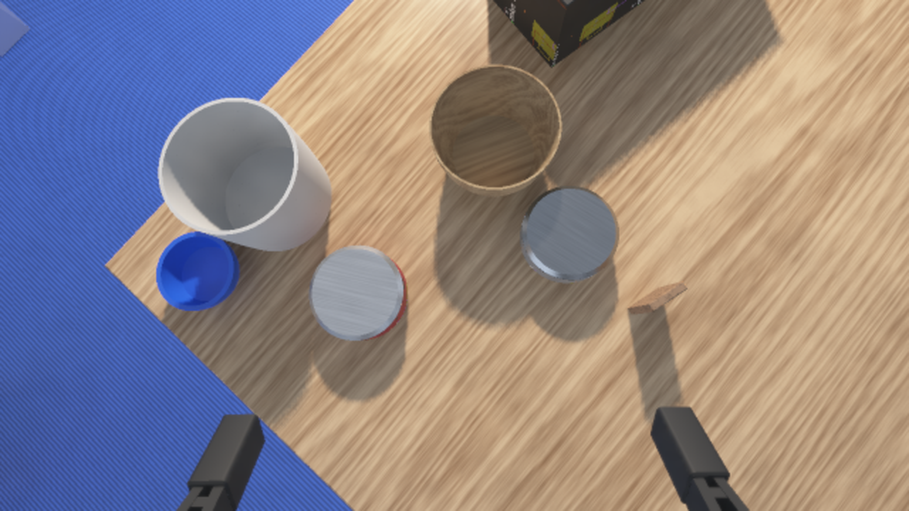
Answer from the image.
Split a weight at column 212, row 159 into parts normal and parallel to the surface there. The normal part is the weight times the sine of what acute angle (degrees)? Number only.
2

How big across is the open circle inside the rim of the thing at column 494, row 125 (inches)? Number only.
4.3

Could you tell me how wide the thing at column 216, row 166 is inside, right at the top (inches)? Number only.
4.3

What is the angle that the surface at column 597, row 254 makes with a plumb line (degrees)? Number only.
89

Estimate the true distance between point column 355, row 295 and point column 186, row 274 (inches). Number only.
7.0

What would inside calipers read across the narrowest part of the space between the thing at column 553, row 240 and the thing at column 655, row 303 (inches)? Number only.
1.7

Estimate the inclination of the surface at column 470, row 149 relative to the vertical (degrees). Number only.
90

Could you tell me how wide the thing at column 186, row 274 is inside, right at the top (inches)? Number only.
2.6

